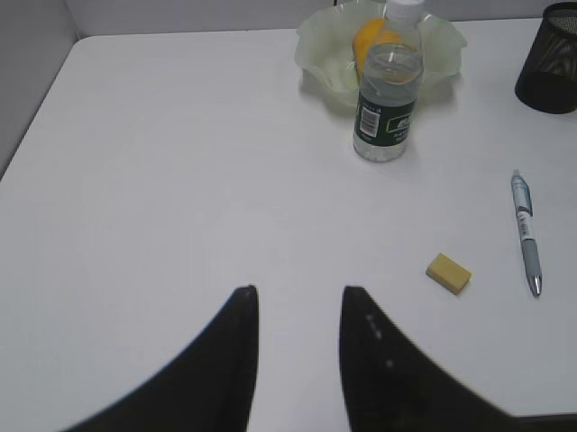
Find the depth of the blue pen. In meters, please. Leave out the unit.
0.412
Tell me if the eraser would slide into a 0.05 m opening without touching the sides. Write 1 for yes and 0 for no.
1
